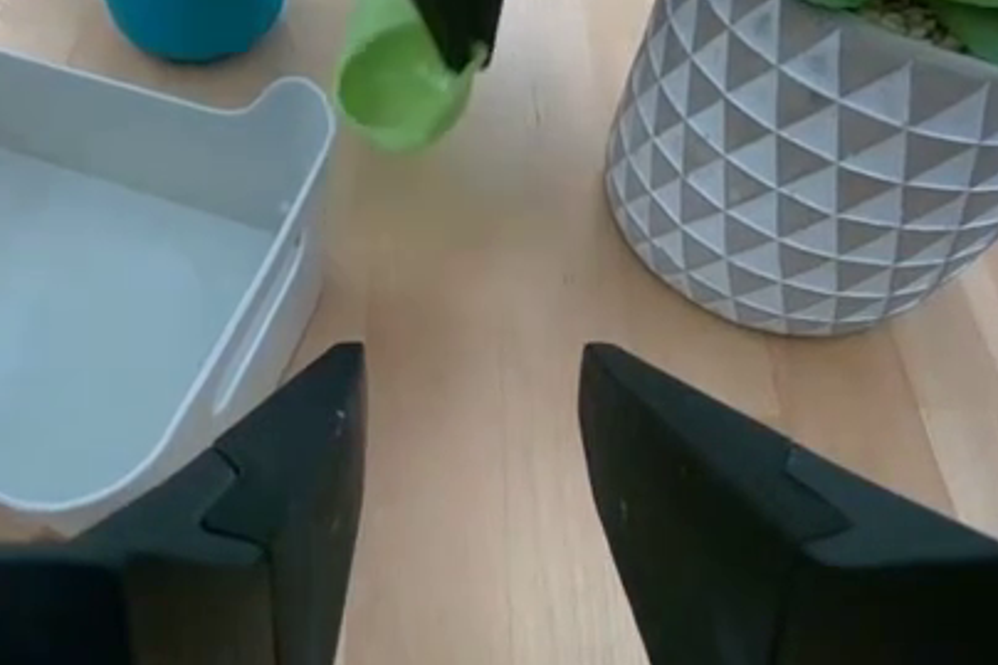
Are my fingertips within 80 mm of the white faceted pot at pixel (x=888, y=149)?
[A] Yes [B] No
[B] No
